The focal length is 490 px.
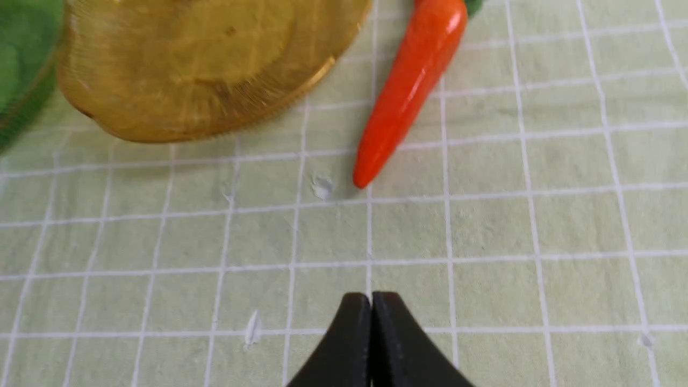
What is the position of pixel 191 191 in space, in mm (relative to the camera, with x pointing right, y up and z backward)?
(-116, 8, -348)

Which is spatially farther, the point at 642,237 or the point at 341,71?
the point at 341,71

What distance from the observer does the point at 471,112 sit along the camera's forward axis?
32.7 cm

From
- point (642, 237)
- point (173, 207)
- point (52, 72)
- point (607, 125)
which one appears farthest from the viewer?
point (52, 72)

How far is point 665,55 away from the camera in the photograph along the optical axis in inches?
12.43

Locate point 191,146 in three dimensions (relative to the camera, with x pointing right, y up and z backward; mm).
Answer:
(-121, 41, -362)

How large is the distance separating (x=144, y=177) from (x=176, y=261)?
7.5 cm

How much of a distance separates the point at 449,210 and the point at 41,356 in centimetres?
28.2

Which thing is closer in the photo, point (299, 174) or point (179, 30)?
point (299, 174)

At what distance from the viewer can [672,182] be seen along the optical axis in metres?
0.283

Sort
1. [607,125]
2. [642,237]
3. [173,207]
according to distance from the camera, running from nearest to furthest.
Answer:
[642,237], [607,125], [173,207]

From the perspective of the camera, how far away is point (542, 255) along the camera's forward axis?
0.920ft

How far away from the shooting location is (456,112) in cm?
32.9

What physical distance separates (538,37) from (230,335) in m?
0.286

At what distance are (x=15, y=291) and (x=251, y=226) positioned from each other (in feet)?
0.579

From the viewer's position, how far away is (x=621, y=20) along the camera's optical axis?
1.093 feet

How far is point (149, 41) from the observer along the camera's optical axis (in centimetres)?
41.4

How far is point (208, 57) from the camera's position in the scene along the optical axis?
0.393 m

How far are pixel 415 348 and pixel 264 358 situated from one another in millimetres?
224

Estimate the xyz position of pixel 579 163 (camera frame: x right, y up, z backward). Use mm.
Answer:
(136, 24, -298)

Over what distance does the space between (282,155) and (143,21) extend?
19.3 cm

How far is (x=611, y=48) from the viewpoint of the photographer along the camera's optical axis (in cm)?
32.6
